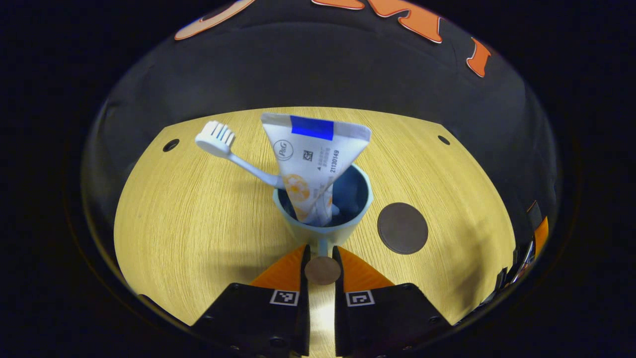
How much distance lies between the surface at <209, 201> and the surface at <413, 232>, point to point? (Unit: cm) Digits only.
34.8

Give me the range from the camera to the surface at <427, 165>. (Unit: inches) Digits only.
13.1

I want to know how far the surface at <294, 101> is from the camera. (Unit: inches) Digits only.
17.5

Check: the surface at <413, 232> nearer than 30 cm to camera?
Yes

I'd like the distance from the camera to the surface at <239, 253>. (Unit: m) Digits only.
0.180

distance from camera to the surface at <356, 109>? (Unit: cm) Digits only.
48.5

